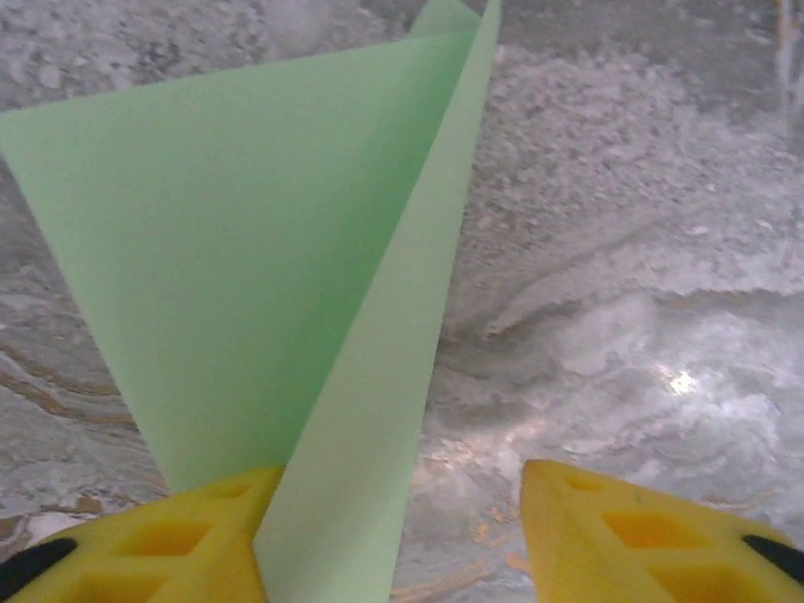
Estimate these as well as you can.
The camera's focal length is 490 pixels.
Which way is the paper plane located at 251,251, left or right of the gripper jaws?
left

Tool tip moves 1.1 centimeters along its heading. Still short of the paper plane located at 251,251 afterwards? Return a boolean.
true

